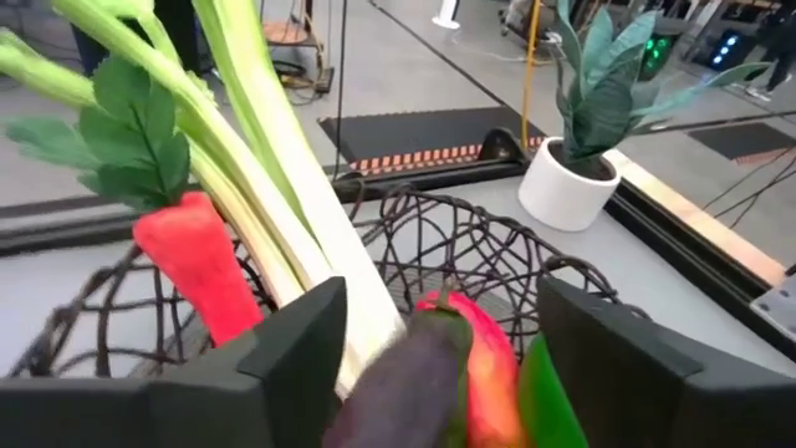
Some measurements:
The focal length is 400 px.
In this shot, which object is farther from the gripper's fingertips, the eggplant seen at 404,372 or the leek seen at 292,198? The leek.
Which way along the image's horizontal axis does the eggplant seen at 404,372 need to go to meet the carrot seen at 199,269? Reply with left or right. Left.
